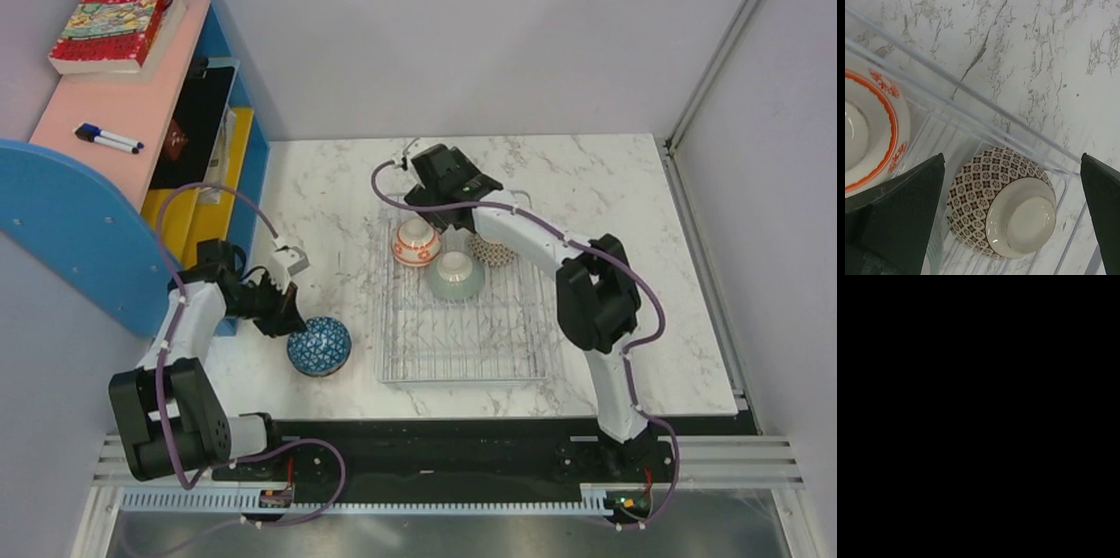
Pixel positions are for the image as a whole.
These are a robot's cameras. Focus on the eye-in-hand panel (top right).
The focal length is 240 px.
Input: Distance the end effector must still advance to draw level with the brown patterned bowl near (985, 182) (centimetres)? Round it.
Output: 2 cm.
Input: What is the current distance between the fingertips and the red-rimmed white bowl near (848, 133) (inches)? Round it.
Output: 4 in.
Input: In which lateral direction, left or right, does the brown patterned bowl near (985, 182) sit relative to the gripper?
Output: Left.
